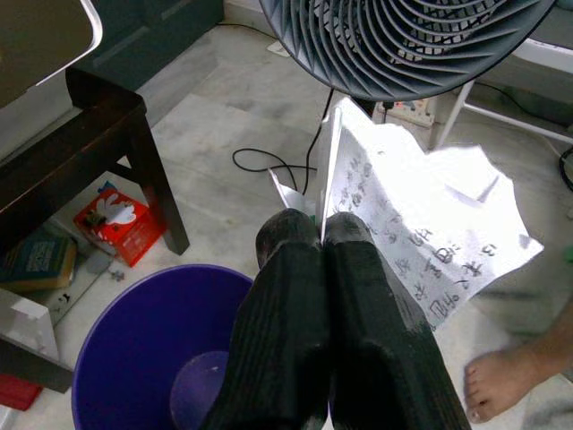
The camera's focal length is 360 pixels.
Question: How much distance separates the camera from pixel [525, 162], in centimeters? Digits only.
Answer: 109.6

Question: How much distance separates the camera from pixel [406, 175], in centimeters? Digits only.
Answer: 12.1

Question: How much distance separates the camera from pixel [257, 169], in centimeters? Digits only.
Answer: 104.2

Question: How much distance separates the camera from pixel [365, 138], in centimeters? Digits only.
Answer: 11.8

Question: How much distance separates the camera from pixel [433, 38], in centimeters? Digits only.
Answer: 30.4

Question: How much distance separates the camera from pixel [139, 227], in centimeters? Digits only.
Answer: 82.6

